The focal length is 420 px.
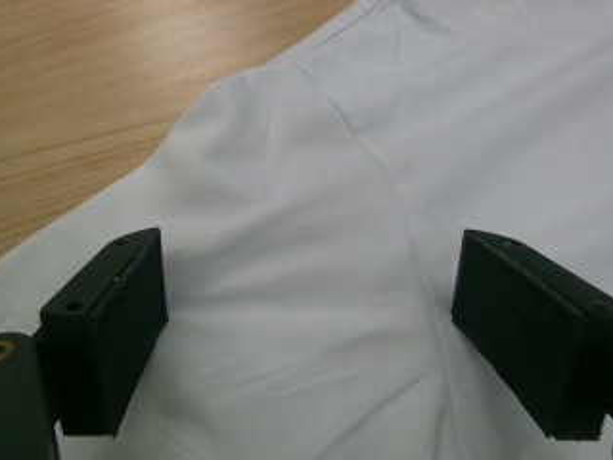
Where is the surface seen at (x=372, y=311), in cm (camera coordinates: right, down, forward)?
(1.6, 2.0, 10.5)

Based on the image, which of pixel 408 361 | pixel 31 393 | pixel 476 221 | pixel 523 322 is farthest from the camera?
pixel 476 221

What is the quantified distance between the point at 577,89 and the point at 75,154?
0.557ft

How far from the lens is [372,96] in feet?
0.470

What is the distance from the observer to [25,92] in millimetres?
135

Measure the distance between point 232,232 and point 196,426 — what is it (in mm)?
49

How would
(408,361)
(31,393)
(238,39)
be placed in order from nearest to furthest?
1. (31,393)
2. (408,361)
3. (238,39)

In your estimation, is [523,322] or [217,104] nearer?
[523,322]

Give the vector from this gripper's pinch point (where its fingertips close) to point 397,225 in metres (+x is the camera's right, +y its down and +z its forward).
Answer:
(0.025, -0.009, 0.004)

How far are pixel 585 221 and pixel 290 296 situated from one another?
0.087m

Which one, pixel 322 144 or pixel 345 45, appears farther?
pixel 345 45

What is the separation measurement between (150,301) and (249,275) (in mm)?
31

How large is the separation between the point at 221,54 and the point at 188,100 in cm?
2.5

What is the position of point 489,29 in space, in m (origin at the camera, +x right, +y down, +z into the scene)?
(0.070, -0.077, 0.166)

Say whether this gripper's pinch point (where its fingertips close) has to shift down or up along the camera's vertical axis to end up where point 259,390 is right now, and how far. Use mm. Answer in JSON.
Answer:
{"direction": "down", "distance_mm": 29}

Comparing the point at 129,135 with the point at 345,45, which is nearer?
the point at 129,135

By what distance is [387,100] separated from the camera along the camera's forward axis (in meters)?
0.143

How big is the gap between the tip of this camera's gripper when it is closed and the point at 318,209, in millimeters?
15

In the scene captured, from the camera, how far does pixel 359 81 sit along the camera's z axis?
5.79 inches

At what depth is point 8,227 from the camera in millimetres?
109

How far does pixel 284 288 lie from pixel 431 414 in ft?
0.145

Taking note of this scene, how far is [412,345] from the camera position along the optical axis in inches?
4.00

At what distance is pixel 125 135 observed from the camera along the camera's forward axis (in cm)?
12.8

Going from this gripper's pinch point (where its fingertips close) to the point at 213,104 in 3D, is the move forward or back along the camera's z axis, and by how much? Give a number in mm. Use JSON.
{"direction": "forward", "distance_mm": 23}

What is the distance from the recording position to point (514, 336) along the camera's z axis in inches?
2.92

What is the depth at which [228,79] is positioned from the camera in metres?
0.144

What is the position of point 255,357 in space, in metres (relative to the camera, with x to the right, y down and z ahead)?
(-0.012, 0.030, 0.097)
